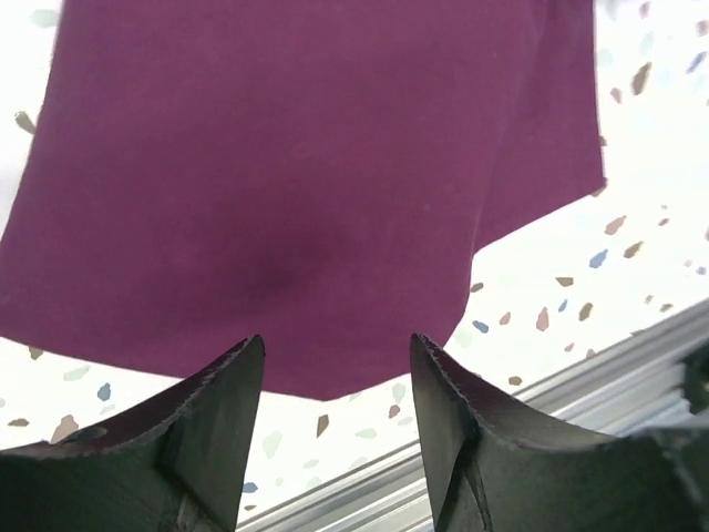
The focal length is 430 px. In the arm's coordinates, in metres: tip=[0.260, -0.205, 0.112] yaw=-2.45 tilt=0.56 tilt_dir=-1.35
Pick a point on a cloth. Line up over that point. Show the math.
Cloth: pixel (291, 172)
Spot straight below the gripper: (295, 255)
Gap right in the image ~ 0.000 m
Gap up in the image ~ 0.045 m
Image right, in the arm's axes = (cos(yaw), sin(yaw)) = (cos(-2.45), sin(-2.45)) = (-0.770, -0.638)
Image up, in the arm's axes = (-sin(yaw), cos(yaw)) = (0.638, -0.770)
Move = gap right * image right + gap up * image up = 0.000 * (-0.770, -0.638) + 0.045 * (0.638, -0.770) = (0.029, -0.035) m
Target = tip + move = (0.260, -0.205) + (0.029, -0.035) = (0.289, -0.240) m
Distance to move = sqrt(0.029**2 + (-0.035)**2) = 0.045 m
Lined up before the move (within 0.02 m)? 0.045 >= 0.02, so no
